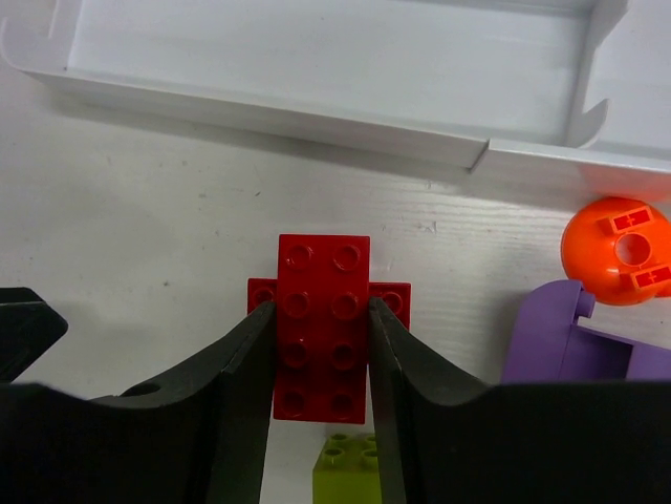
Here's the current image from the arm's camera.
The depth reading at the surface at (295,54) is 20 cm.
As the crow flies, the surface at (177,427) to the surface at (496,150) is 14 cm.
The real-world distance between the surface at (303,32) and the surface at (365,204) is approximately 9 cm.
